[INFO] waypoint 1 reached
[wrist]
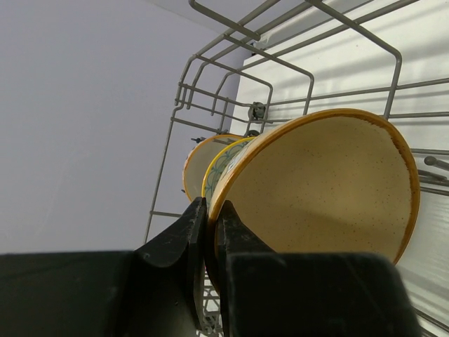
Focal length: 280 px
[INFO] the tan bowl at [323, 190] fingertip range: 2.5 inches
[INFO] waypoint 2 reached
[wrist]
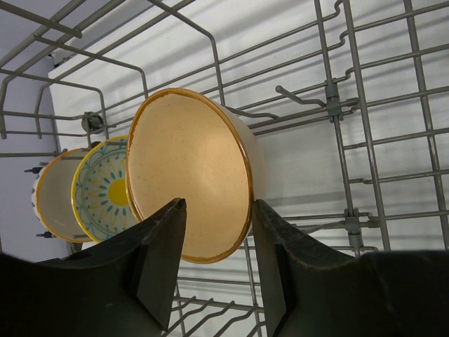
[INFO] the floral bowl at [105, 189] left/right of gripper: left
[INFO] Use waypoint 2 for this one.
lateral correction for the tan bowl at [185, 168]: left
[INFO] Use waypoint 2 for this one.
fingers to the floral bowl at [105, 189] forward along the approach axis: 3.9 inches
